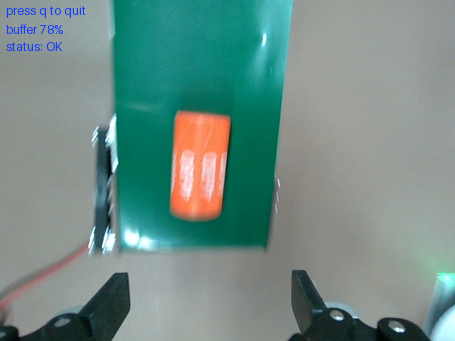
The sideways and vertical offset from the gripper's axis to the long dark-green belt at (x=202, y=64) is 0.5 inches left and 5.9 inches up.
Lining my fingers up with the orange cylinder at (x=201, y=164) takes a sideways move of 0.6 inches left.
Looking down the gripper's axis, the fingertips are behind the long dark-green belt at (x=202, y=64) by 3.4 inches.
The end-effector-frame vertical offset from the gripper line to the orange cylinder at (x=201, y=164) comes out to 2.5 inches up.
